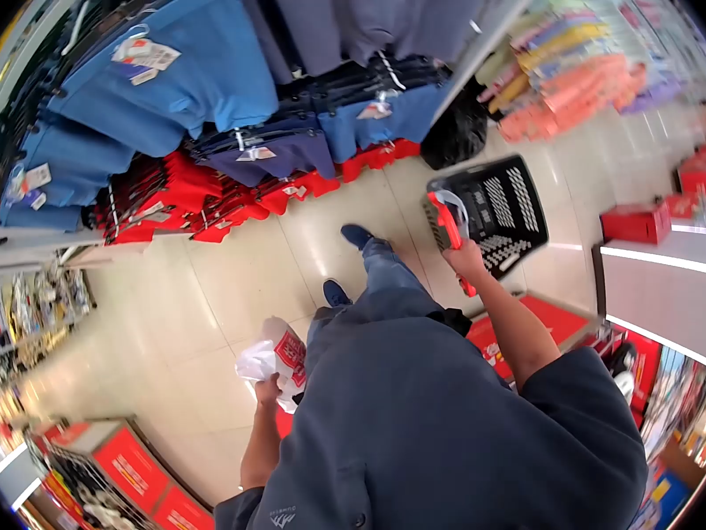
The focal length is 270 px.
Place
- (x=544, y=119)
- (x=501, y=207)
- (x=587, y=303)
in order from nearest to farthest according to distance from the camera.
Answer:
(x=544, y=119)
(x=501, y=207)
(x=587, y=303)

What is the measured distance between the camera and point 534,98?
0.622 m

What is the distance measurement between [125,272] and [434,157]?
2.040 meters

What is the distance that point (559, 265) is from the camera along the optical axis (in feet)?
4.985

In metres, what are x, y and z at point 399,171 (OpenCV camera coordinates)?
(0.239, -0.475, 1.317)

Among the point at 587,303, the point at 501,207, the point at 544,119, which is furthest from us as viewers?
the point at 587,303

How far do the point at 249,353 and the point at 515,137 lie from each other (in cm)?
117.2

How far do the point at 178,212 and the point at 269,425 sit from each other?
642 mm

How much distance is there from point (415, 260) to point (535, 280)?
3.424 ft

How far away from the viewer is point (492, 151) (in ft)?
4.199

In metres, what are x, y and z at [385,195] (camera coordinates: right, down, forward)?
(0.168, -0.354, 1.358)

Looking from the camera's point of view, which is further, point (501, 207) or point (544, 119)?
point (501, 207)

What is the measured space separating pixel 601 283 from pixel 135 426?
3852 millimetres

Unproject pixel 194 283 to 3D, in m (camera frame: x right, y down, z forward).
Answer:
(-0.941, 0.113, 1.418)

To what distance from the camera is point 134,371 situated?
1.433 m

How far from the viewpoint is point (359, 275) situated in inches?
51.44

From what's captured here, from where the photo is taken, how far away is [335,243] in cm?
137.4

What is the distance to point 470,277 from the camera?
0.497 meters

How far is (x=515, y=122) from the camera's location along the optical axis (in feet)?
2.443

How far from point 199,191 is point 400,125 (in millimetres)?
592

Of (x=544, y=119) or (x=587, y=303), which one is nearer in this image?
(x=544, y=119)

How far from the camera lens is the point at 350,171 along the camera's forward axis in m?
1.052
